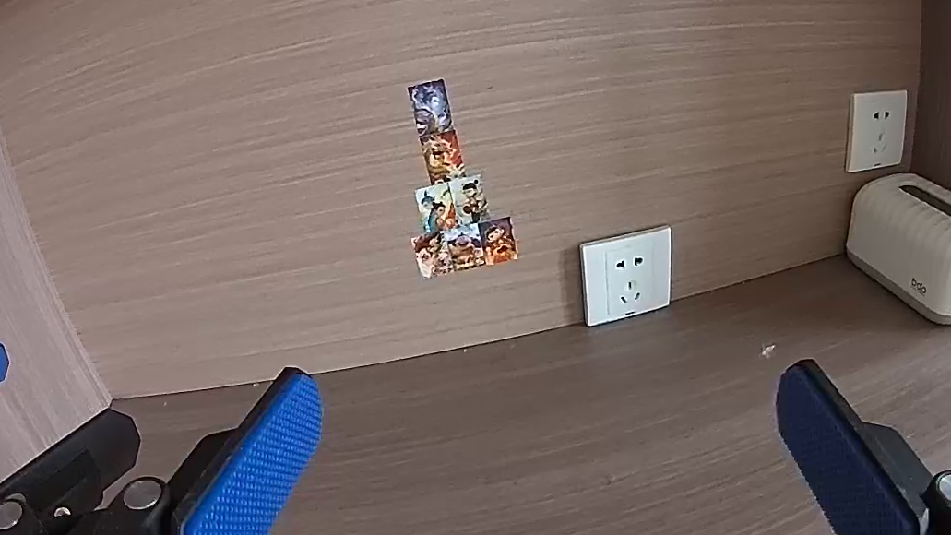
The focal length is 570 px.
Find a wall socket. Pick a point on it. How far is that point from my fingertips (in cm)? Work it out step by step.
Where the fingertips would meet: pixel (553, 374), depth ≈ 12.9 cm
Wall socket: pixel (624, 271), depth ≈ 50.2 cm
Forward = object depth - fingertip depth = 50.2 - 12.9 = 37.3 cm
Right of the fingertips ≈ 6.7 cm
Down from the fingertips ≈ 1.1 cm
Total distance = √(forward² + right² + down²) = √(37.3² + 6.7² + 1.1²) = 37.9 cm
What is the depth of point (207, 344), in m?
0.445
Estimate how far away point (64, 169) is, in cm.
34.9
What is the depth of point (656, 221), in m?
0.501
